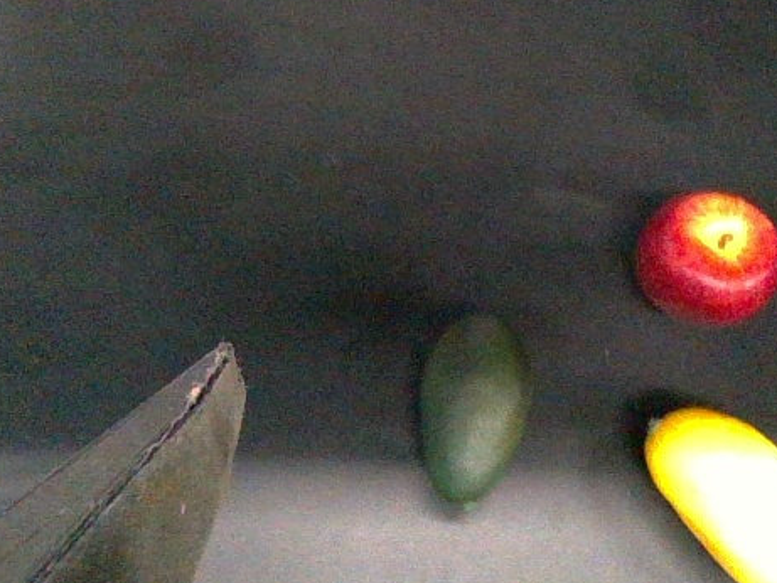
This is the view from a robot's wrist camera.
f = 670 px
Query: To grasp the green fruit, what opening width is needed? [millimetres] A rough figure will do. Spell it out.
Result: fifty-six millimetres
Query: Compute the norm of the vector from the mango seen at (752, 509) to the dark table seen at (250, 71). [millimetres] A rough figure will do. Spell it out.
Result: four hundred millimetres
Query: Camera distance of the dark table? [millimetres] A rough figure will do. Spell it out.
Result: four hundred sixty-six millimetres
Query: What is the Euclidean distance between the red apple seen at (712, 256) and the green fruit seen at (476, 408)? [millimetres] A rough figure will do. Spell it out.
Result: one hundred fifty-one millimetres
